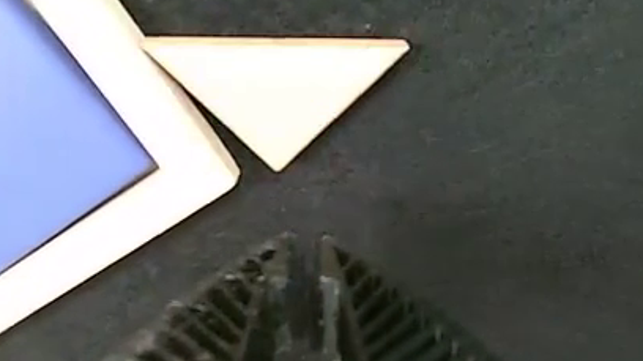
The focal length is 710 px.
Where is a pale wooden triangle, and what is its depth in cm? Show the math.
Pixel: (279, 89)
Edge pixels: (275, 171), (276, 38)
Size in pixels = sqrt((276 - 275)^2 + (171 - 38)^2) = 133 px
Actual size: about 2.9 cm
Distance from the camera = focal length * actual size / size in pixels = 710 * 2.9 / 133 = 15.5 cm
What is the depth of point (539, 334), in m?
0.181
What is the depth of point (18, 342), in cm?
16.5
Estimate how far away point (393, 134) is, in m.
0.158
